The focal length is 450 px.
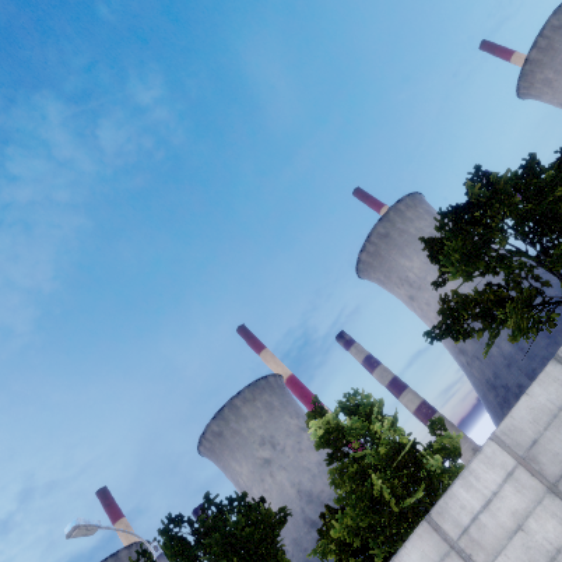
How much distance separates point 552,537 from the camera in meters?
11.3

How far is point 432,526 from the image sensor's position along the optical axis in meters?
12.5

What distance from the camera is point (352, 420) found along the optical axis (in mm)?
16257

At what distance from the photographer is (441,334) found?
57.6 ft

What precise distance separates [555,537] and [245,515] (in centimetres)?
1296

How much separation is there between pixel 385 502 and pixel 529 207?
11091 millimetres

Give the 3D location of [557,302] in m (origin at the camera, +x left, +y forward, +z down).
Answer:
(-10.43, 15.92, 0.78)

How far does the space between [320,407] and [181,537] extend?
7.36 meters

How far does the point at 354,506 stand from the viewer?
46.0 ft

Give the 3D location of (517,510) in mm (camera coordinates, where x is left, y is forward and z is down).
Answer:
(-6389, 11799, 6076)

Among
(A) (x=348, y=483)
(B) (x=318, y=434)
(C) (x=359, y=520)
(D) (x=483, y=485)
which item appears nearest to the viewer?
(D) (x=483, y=485)

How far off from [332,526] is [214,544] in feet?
15.5

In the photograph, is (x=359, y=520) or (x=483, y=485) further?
(x=359, y=520)

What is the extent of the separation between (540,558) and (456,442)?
15.1 feet

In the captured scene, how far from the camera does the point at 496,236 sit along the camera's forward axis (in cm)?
1532

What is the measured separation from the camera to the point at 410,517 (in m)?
14.7

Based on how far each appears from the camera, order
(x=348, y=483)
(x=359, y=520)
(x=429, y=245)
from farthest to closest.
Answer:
(x=429, y=245) > (x=348, y=483) > (x=359, y=520)

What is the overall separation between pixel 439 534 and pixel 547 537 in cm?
271

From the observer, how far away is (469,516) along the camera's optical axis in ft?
40.2

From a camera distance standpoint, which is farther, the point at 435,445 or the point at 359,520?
the point at 435,445

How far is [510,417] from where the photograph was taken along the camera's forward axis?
40.6 ft

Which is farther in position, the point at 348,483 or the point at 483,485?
the point at 348,483

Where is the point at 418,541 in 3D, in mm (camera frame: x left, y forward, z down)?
(-3923, 12626, 7172)
